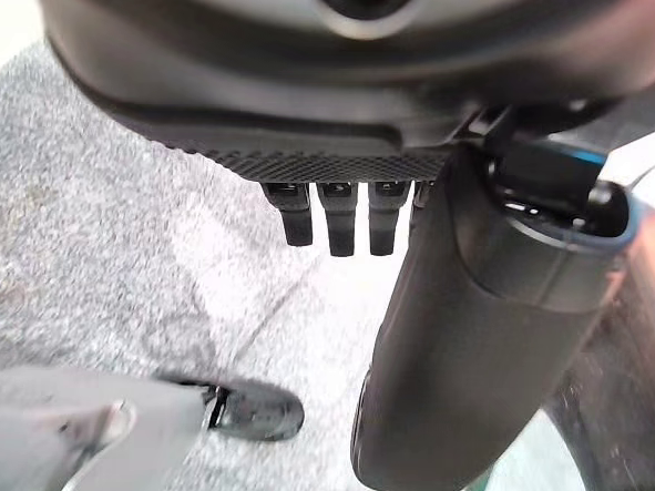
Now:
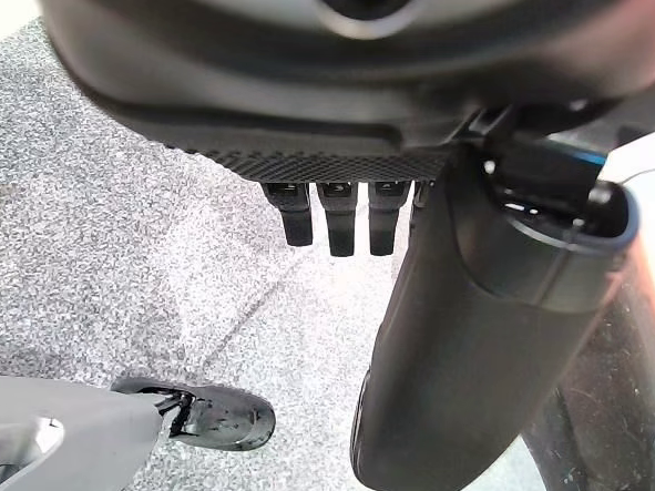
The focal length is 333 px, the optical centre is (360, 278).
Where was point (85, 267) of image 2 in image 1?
[119, 267]
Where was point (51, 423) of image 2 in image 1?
[123, 406]
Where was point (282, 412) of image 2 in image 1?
[309, 405]
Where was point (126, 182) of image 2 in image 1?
[154, 183]
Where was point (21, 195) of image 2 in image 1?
[54, 197]
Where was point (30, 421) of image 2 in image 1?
[105, 404]
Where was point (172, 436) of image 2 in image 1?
[210, 427]
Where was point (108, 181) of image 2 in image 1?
[136, 182]
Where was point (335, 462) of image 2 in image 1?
hidden
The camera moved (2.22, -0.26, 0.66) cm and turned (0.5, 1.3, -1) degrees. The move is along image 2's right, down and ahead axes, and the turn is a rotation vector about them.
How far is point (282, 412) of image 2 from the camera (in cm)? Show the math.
Match in image 1: (309, 405)
Lens distortion: small
With the camera's turn undone = (309, 405) rotated by (-0.5, -1.3, 1) degrees = (299, 408)
Disparity in x = 299 - 282 = 17 px
Pixels from centre = 299 - 360 = -61 px
Depth = (focal length * move right - pixels from centre * move ahead) / disparity = (333 * 2.22 - (-61) * 0.66) / 17 = (739.26 - (-40.26)) / 17 = 779.52 / 17 = 45.9 cm
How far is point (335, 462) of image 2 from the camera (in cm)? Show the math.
Match in image 1: hidden, so can't triangulate
Estimated depth ≈ 45.6 cm
